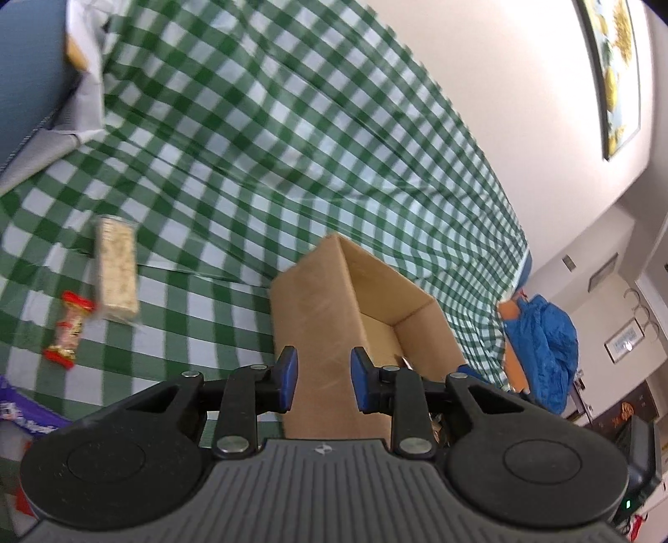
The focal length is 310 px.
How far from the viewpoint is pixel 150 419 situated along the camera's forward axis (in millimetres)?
62

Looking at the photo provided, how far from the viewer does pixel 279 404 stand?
0.316ft

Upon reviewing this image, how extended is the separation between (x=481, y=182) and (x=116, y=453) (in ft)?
3.237

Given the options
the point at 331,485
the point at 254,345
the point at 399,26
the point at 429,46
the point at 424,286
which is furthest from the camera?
the point at 424,286

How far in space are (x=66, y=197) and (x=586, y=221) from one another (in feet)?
8.125

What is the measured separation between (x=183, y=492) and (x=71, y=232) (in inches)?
12.44

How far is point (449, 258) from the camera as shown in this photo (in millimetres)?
808

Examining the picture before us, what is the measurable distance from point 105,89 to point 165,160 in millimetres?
165

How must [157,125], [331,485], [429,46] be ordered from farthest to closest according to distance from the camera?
[429,46]
[157,125]
[331,485]

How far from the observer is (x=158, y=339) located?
26.5cm

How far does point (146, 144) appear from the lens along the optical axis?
1.294ft

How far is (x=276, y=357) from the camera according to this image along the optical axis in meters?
0.366

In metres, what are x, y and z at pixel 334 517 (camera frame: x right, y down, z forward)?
(0.001, 0.039, 0.040)

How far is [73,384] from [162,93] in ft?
1.363

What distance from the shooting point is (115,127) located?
358 millimetres

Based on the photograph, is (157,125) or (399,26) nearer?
(157,125)

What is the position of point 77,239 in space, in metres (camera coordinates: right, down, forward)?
(-0.254, -0.040, 0.239)

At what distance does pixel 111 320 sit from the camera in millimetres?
232

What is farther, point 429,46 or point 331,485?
point 429,46

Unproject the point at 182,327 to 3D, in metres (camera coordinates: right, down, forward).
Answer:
(-0.150, 0.051, 0.296)

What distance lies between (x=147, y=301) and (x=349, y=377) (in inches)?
8.45

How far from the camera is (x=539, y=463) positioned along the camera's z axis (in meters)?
0.045

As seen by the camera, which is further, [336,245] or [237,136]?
[237,136]
